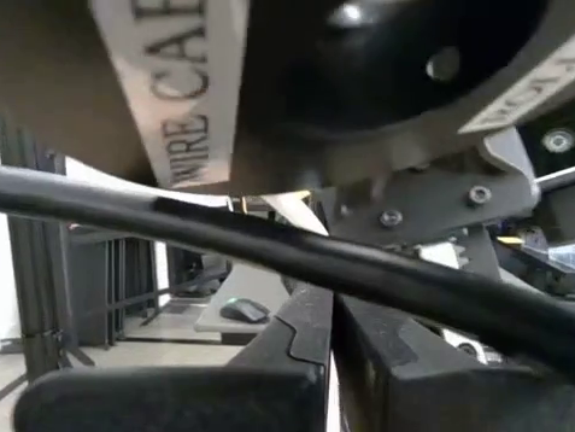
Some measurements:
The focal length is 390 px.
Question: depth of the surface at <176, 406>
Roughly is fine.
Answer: about 0.04 m

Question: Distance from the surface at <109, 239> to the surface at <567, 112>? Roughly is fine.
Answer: about 2.82 m

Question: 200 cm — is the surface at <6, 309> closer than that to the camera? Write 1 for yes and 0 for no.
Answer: 0

